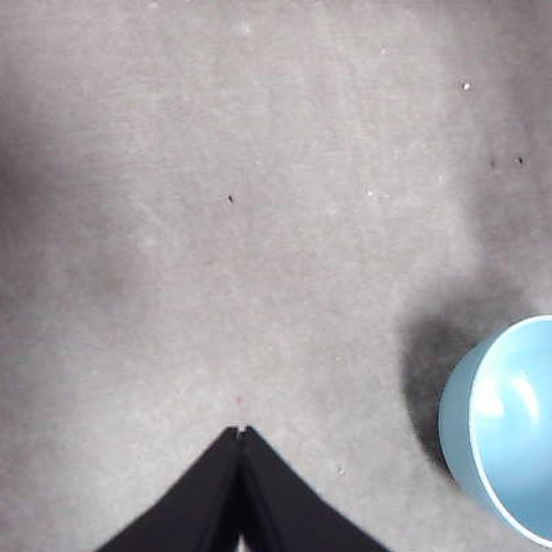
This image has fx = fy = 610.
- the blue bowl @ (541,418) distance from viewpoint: 36.7 centimeters
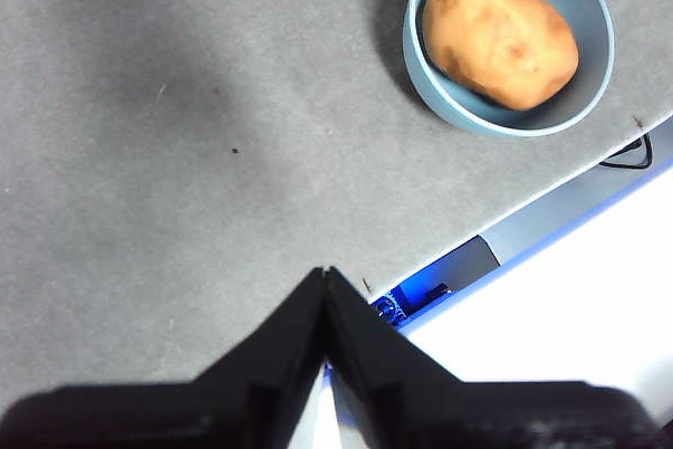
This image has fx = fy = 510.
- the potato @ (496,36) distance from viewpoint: 26.2 centimeters
